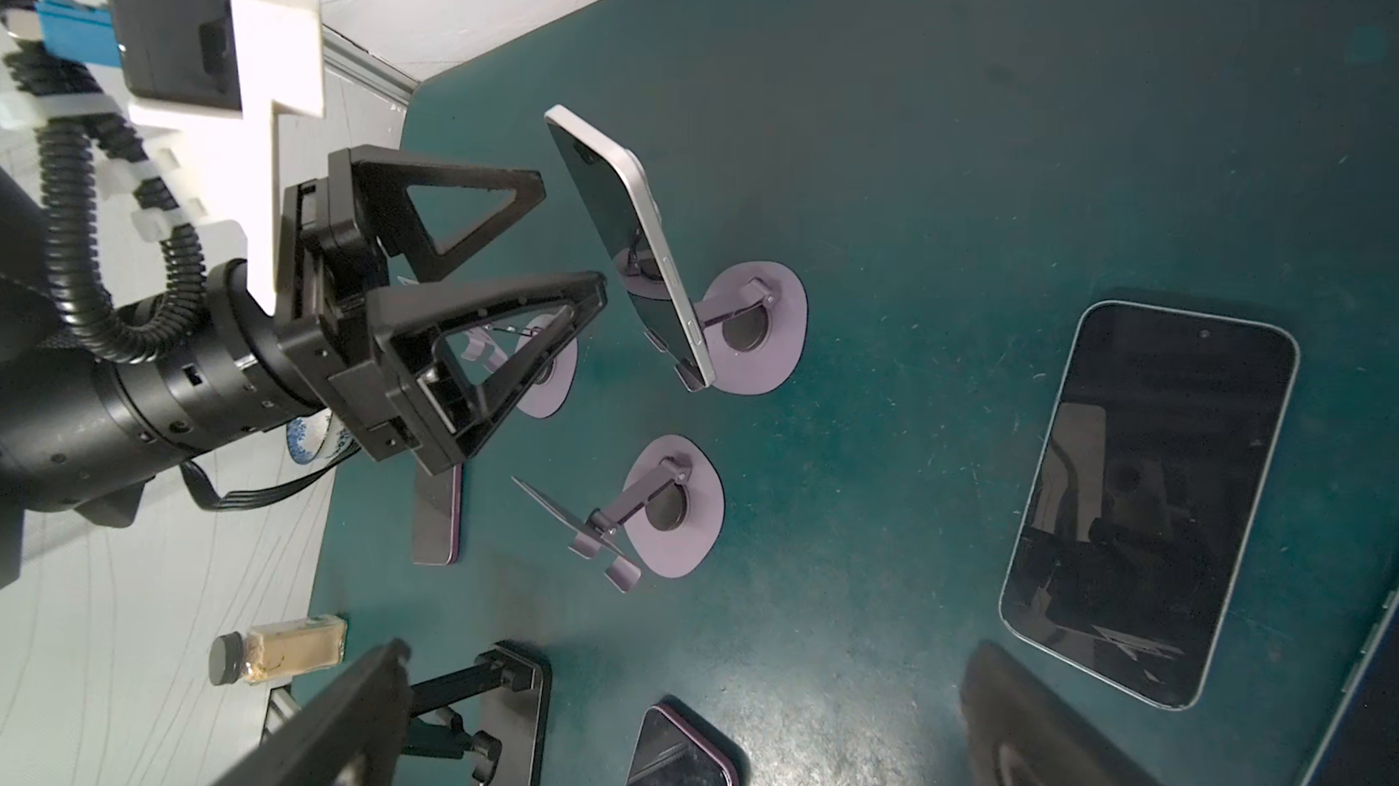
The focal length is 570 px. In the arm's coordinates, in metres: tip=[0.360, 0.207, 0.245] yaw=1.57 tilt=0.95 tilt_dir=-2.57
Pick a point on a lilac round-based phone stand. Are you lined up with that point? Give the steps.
Lilac round-based phone stand: at (675, 548)
Spot straight below the gripper: (968, 590)
Error right in the image ~ -0.176 m
Error up in the image ~ 0.015 m
Image right, in the arm's axes = (cos(yaw), sin(yaw)) = (cos(1.57), sin(1.57)) = (0.001, 1.000)
Image up, in the arm's axes = (-sin(yaw), cos(yaw)) = (-1.000, 0.001)
Move = error right * image right + error up * image up = -0.176 * (0.001, 1.000) + 0.015 * (-1.000, 0.001) = (-0.015, -0.176) m
Target = tip + move = (0.360, 0.207) + (-0.015, -0.176) = (0.345, 0.031) m
Distance to move = sqrt((-0.015)**2 + (-0.176)**2) = 0.177 m
Lined up (within 0.02 m)? 0.177 >= 0.02, so no
